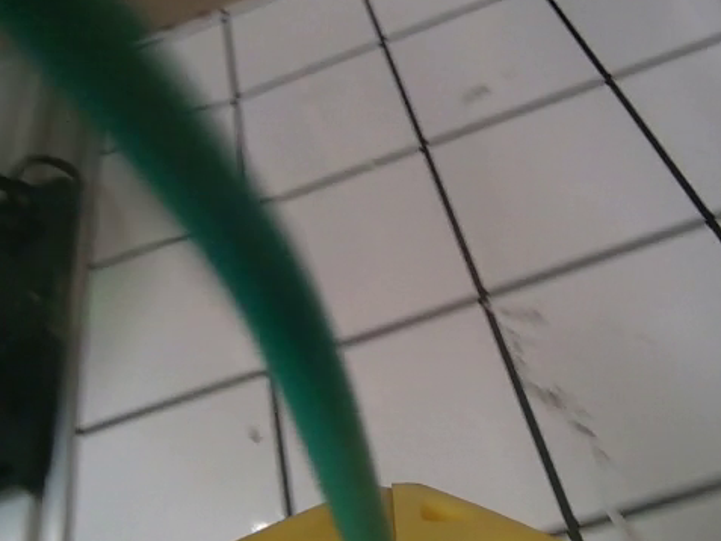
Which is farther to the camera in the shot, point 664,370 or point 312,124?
point 312,124

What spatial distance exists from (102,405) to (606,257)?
9.47 inches

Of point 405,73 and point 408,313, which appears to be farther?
point 405,73

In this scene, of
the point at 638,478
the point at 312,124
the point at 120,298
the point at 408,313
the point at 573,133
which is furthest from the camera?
the point at 312,124

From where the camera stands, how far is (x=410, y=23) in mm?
380

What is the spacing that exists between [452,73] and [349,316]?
161mm

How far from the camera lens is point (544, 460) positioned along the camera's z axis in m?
0.212

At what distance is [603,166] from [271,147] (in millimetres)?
184

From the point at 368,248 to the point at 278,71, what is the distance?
0.543 feet

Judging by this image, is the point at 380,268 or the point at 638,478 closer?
the point at 638,478

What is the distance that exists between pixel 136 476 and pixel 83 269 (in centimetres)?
13.6

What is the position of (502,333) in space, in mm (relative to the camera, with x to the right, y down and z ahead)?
(59, 26, 245)

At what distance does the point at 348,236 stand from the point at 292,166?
0.066 meters

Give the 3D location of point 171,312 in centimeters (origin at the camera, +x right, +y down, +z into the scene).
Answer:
(-9.5, 2.1, 30.4)

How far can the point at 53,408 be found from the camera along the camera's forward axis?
0.290 m

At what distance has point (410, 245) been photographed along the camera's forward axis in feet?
0.930

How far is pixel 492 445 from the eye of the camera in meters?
0.221

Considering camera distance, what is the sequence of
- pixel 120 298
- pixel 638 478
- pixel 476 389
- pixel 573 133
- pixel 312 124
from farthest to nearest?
pixel 312 124, pixel 120 298, pixel 573 133, pixel 476 389, pixel 638 478

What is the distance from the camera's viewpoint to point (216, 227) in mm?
38

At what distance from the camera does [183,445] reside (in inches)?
10.23

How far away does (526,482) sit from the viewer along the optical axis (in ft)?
0.687

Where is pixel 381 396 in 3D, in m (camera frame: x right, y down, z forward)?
(0.009, 0.052, 0.245)

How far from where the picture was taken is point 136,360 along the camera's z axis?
29.4 cm
